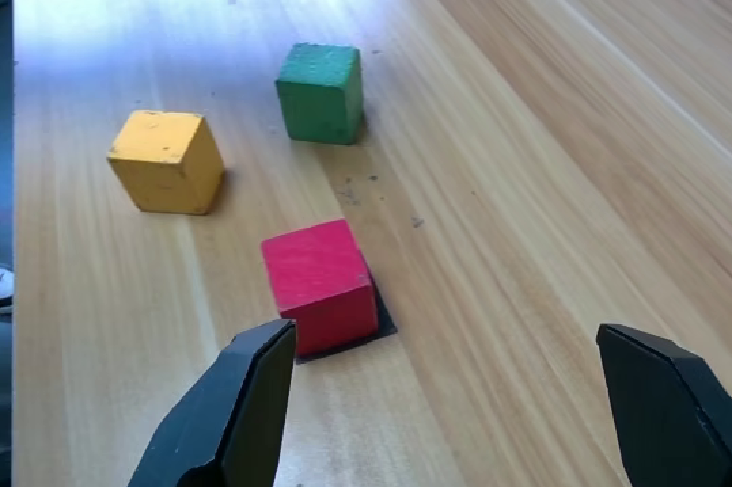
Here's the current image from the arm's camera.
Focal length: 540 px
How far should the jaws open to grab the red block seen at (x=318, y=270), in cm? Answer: about 4 cm
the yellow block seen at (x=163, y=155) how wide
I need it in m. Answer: about 0.06 m
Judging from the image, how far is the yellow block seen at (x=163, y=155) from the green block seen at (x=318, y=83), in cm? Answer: about 9 cm
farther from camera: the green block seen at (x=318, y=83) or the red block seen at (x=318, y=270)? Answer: the green block
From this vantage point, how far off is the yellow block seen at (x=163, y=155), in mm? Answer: about 267 mm
